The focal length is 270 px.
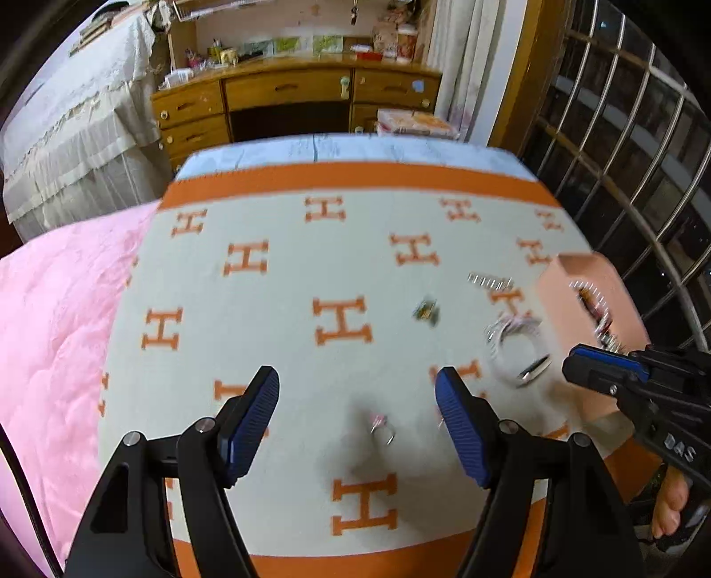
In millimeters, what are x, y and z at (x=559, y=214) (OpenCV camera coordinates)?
(356, -151, 356)

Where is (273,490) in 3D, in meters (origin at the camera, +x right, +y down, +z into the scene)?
(-0.056, 0.133, 0.153)

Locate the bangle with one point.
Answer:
(518, 351)

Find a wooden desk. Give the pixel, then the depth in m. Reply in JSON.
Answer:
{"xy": [293, 97], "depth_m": 0.811}

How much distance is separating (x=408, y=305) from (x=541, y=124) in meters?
0.909

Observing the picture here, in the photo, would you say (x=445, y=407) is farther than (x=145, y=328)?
No

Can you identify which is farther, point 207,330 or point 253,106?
point 253,106

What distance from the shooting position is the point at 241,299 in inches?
9.25

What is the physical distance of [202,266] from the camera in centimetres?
25.4

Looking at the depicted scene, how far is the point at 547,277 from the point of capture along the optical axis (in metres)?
0.243

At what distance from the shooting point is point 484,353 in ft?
0.718

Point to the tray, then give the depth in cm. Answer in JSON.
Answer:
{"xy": [560, 306], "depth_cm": 22.6}

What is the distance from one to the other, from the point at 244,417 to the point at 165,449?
0.032 metres

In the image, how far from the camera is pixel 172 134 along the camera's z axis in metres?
0.815

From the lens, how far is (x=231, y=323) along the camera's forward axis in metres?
0.222

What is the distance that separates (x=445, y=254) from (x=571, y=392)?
201mm

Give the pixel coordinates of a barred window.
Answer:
[645,146]

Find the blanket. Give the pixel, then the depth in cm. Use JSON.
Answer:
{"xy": [284, 293], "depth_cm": 24.1}

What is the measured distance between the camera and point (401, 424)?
18.6 cm

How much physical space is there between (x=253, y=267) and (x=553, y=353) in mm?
317

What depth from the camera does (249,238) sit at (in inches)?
10.85

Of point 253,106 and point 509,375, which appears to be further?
point 253,106

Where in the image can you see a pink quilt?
[53, 311]
